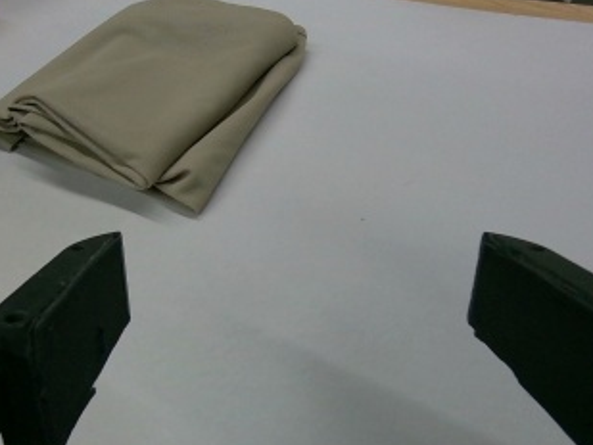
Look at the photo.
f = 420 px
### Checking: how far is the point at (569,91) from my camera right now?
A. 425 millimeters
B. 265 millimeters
B. 265 millimeters

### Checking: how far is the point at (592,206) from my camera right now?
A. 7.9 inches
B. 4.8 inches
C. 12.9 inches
A. 7.9 inches

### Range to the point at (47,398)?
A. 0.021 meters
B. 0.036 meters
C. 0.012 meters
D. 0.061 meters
D. 0.061 meters

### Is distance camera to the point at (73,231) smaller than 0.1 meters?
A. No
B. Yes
A. No

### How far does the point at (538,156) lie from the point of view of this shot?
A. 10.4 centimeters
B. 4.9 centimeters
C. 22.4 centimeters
C. 22.4 centimeters

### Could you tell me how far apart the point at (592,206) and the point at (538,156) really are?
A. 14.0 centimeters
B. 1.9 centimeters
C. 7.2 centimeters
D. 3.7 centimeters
D. 3.7 centimeters

